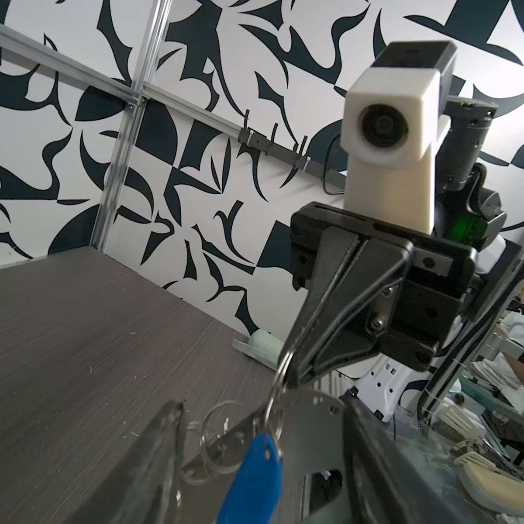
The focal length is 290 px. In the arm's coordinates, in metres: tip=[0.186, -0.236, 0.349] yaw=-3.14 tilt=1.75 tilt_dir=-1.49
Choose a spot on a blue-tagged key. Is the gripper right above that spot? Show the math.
Blue-tagged key: at (252, 480)
Where the gripper would land: (235, 469)
Gap right in the picture ≈ 0.006 m
Gap up in the picture ≈ -0.002 m
Picture right, in the arm's axes = (cos(yaw), sin(yaw)) = (cos(-3.14), sin(-3.14)) = (-1.000, -0.002)
Picture up, in the arm's axes = (-sin(yaw), cos(yaw)) = (0.002, -1.000)
Move = gap right * picture right + gap up * picture up = 0.006 * (-1.000, -0.002) + (-0.002) * (0.002, -1.000) = (-0.006, 0.002) m
New position = tip + move = (0.186, -0.236) + (-0.006, 0.002) = (0.180, -0.234) m
Distance to move = sqrt((-0.006)^2 + 0.002^2) = 0.006 m
Lined up (within 0.02 m)? 0.006 < 0.02, so yes
